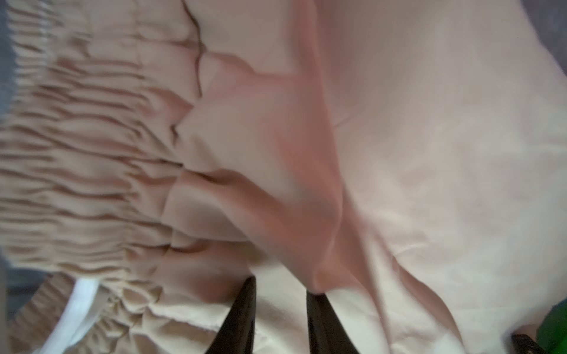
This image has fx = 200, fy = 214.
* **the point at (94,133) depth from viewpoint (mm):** 65
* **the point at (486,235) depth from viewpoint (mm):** 173
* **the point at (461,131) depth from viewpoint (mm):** 138
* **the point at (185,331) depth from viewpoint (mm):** 92
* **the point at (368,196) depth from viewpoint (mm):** 129
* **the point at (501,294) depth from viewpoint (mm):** 214
